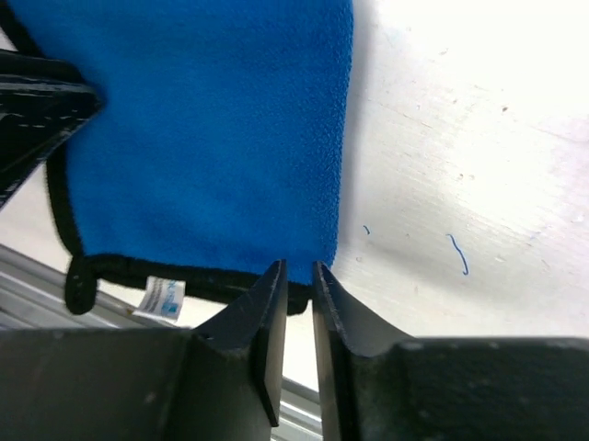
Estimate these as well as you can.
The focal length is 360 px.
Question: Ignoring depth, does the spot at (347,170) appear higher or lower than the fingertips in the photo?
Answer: Higher

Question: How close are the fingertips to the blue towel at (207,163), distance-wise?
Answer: Around 6.5 cm

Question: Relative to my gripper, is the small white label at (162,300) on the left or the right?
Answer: Left

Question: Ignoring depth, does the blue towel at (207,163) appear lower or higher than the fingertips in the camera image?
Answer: Higher

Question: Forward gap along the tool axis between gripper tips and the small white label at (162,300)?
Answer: Around 0.8 cm

